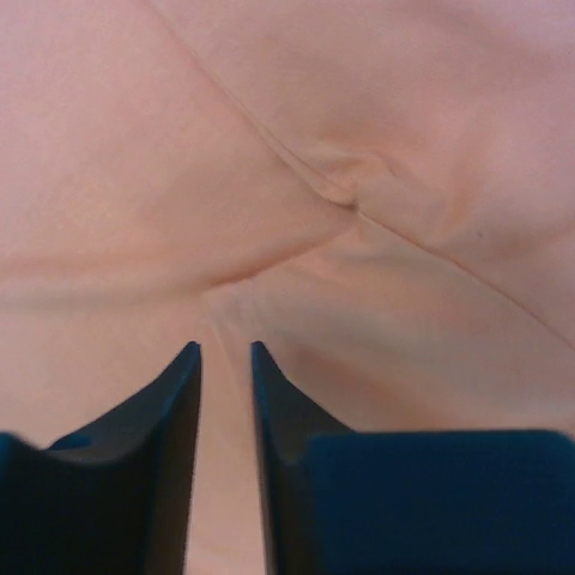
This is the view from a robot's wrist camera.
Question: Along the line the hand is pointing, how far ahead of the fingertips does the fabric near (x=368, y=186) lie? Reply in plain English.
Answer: In the gripper's forward direction, the gap from the tips to the fabric near (x=368, y=186) measures 1.5 inches.

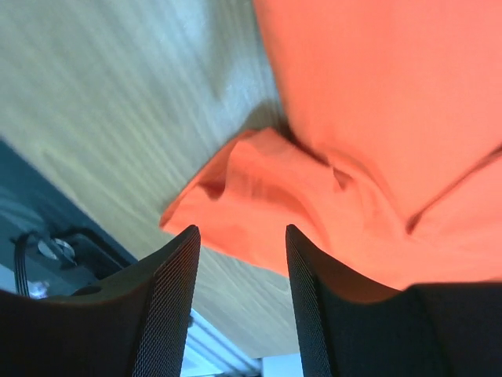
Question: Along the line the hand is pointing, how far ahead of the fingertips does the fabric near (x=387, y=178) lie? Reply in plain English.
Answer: In the gripper's forward direction, the gap from the tips to the fabric near (x=387, y=178) measures 2.6 inches.

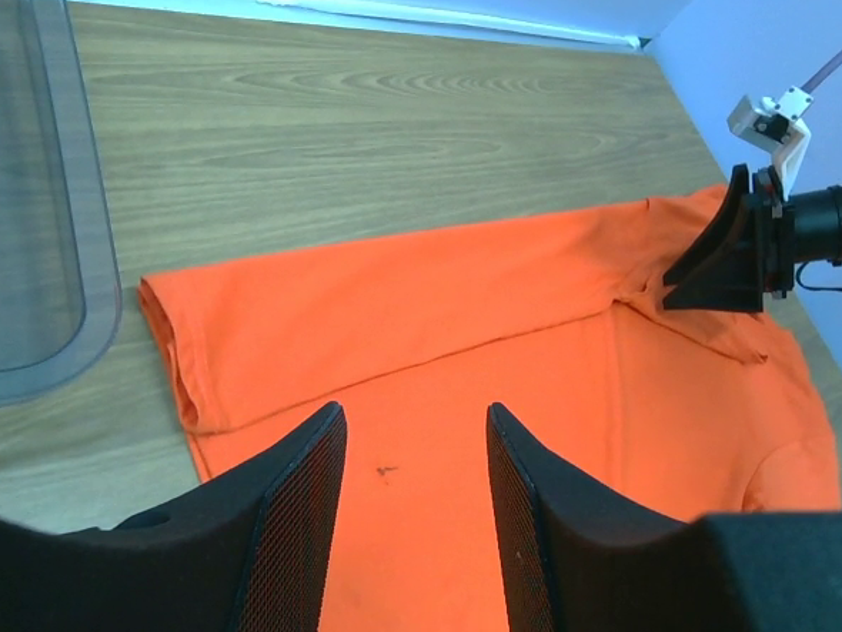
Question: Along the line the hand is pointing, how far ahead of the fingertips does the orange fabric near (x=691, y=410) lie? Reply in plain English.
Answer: In the gripper's forward direction, the gap from the tips to the orange fabric near (x=691, y=410) measures 7.6 inches.

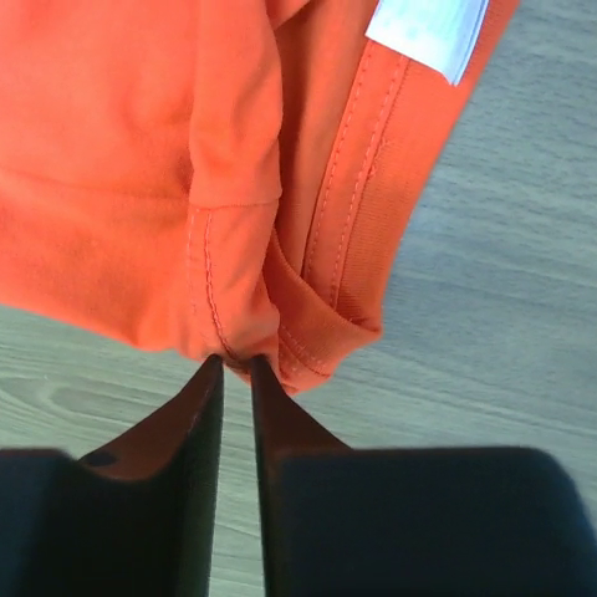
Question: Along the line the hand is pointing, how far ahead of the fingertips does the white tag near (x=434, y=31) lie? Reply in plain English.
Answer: In the gripper's forward direction, the gap from the tips to the white tag near (x=434, y=31) measures 1.6 inches.

